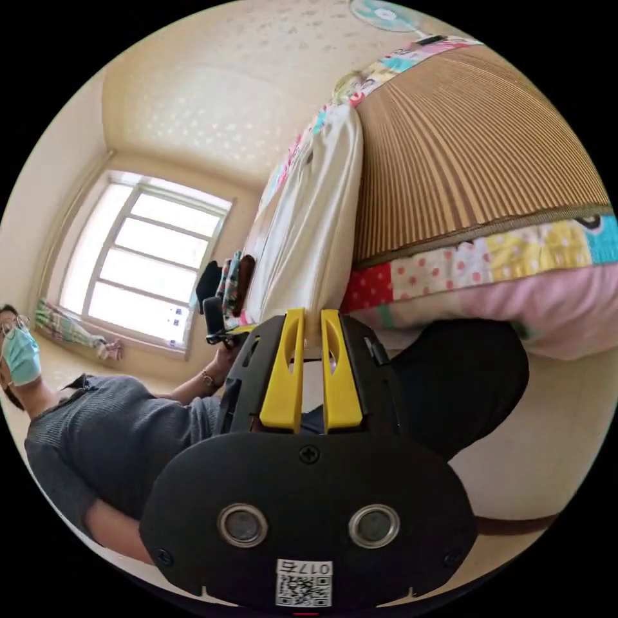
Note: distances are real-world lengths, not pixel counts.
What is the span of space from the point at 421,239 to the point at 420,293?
60 millimetres

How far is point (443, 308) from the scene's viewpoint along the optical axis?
150 millimetres

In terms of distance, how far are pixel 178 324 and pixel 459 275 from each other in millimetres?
2102

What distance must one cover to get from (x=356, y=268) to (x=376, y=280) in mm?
38

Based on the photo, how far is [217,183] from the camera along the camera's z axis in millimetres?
1685

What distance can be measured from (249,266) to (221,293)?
0.653 ft

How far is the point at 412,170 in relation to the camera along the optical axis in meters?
0.185

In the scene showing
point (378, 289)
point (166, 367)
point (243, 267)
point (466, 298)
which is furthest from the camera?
point (166, 367)

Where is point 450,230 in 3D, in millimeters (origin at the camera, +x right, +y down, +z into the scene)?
(146, -86, 136)

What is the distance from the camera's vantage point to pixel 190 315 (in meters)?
1.623

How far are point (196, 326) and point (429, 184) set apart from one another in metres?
1.979

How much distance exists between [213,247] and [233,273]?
4.239 ft

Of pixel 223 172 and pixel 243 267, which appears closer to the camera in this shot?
pixel 243 267

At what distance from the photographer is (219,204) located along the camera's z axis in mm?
1801

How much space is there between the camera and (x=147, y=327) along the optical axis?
1449 millimetres

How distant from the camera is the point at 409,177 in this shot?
18.9 centimetres

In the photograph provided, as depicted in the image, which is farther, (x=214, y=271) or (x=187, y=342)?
(x=187, y=342)

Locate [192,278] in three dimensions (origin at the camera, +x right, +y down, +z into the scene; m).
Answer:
(-1.293, -0.417, 1.735)

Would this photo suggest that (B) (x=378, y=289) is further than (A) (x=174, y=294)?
No

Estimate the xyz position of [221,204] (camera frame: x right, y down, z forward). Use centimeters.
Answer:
(-106.6, -136.4, 180.4)

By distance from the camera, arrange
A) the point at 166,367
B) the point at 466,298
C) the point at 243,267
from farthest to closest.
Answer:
the point at 166,367, the point at 243,267, the point at 466,298

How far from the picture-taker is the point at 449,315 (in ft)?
0.488

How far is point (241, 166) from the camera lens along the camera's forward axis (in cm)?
154.1
